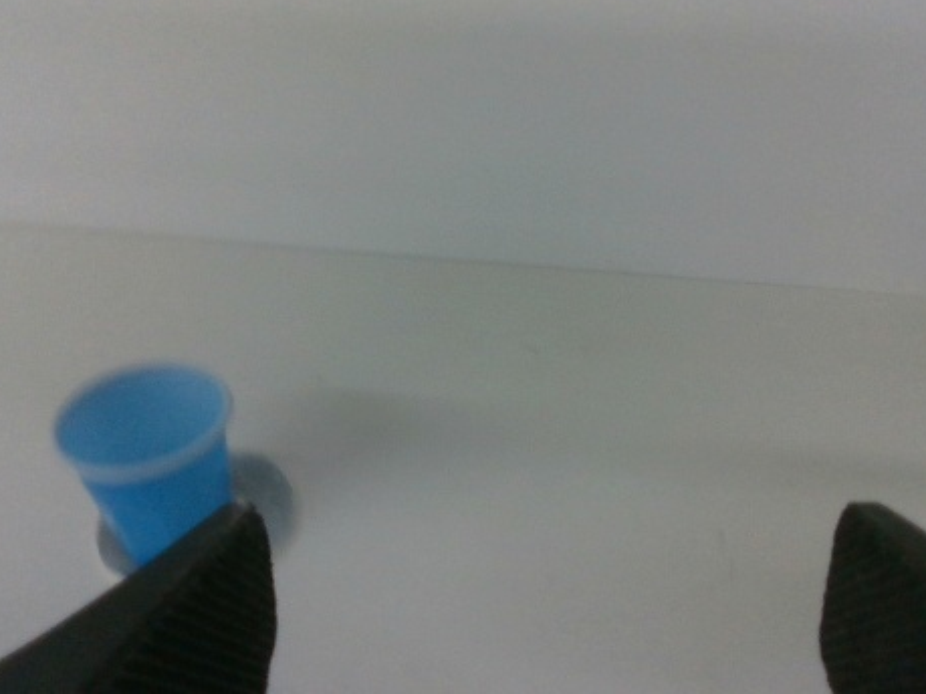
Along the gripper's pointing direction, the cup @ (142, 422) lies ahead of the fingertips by 0.268 meters.
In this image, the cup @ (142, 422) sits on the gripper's left.
